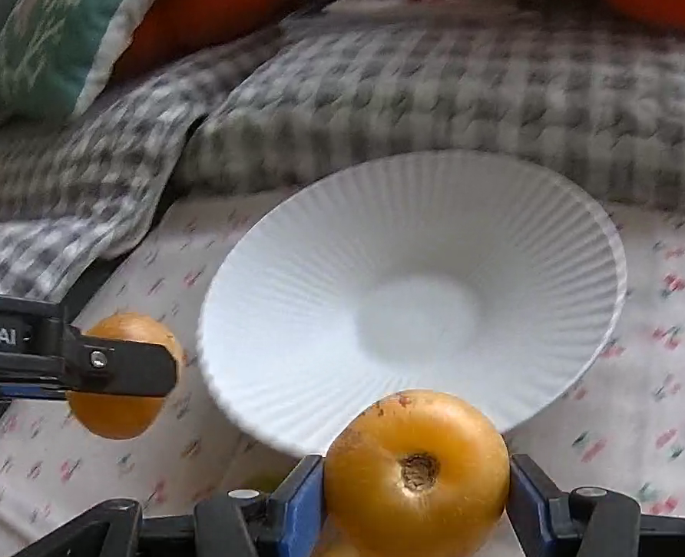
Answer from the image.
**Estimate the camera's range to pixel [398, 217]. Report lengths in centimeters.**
33.8 cm

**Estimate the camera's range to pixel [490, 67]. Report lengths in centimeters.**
37.6 cm

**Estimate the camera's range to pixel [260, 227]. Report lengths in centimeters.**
33.8 cm

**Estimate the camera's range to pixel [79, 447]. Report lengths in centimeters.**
30.7 cm

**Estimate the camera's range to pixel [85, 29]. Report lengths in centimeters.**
47.0 cm

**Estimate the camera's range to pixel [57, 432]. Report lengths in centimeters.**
32.1 cm

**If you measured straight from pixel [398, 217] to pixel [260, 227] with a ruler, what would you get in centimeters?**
8.2 cm

